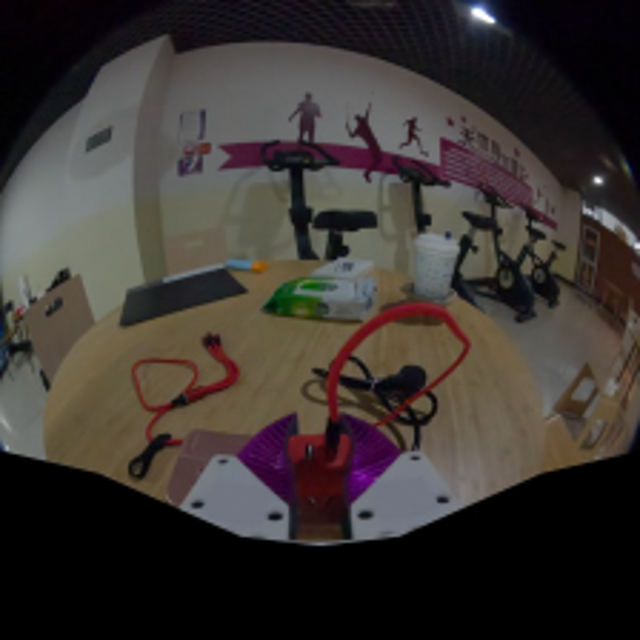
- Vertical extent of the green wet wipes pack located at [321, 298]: 1.7 in
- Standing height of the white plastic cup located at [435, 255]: 5.9 in
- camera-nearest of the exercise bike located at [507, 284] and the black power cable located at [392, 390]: the black power cable
